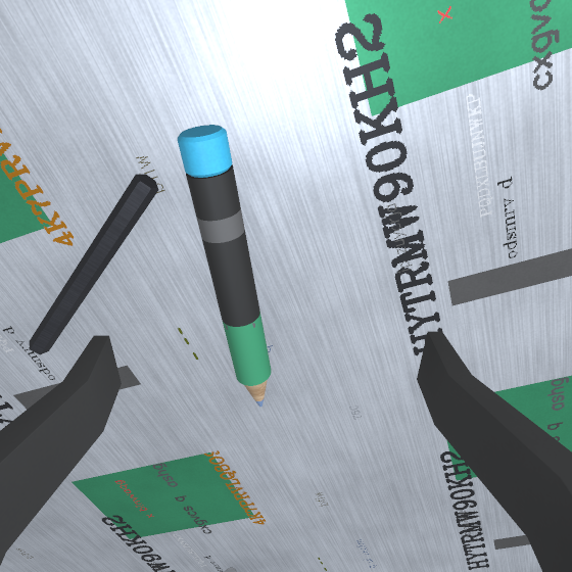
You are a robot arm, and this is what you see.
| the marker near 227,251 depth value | 5.3 inches |
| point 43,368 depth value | 7.1 inches |
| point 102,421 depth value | 5.1 inches |
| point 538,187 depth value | 5.4 inches |
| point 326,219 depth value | 5.6 inches |
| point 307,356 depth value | 6.9 inches |
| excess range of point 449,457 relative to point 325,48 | 3.6 inches |
